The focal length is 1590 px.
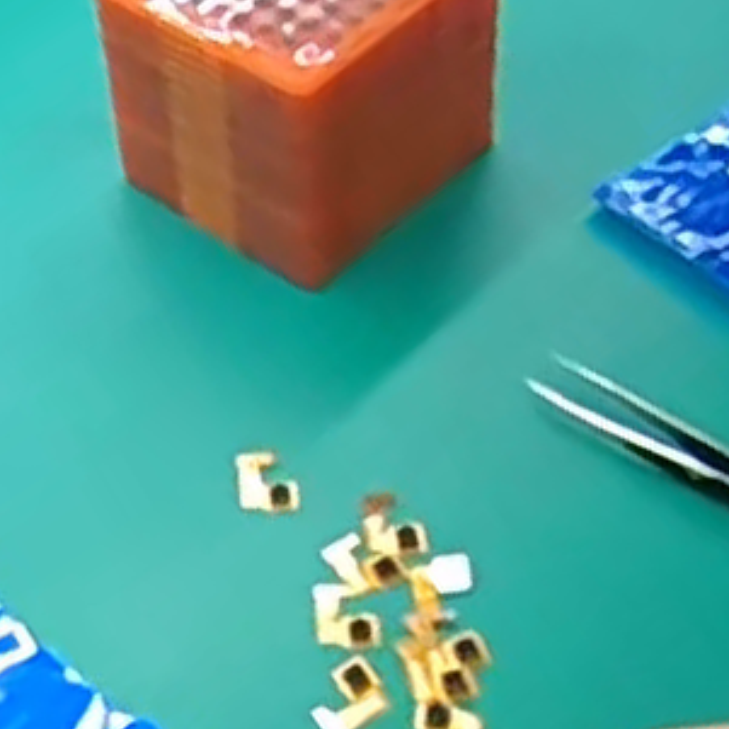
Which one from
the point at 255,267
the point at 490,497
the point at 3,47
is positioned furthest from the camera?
the point at 3,47

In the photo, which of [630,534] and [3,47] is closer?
[630,534]

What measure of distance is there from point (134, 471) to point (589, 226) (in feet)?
0.514

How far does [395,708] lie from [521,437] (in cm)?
8.5

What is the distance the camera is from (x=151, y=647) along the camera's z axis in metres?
0.392

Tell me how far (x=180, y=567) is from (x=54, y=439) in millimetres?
54

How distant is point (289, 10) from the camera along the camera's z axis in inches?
16.92

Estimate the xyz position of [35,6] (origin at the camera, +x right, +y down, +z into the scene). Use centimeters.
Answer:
(-11.9, -12.9, 56.2)

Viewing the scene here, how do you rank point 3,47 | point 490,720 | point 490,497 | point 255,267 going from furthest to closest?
1. point 3,47
2. point 255,267
3. point 490,497
4. point 490,720

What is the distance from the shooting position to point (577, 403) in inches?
17.00

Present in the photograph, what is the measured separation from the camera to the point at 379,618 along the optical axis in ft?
1.291

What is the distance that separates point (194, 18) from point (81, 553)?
14.7 cm

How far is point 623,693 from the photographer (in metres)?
0.377

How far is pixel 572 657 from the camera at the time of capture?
38.5cm

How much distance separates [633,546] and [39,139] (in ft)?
0.758

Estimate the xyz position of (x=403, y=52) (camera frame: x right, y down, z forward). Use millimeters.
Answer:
(11, -86, 434)

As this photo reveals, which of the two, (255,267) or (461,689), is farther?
(255,267)

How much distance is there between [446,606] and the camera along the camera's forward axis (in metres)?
0.396

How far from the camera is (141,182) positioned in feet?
1.608

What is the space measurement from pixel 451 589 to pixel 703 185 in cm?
15.6

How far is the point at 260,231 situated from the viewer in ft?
1.512

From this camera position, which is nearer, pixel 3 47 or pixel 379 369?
pixel 379 369

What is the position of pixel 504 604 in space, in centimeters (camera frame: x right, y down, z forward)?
(3.3, 5.7, 39.5)
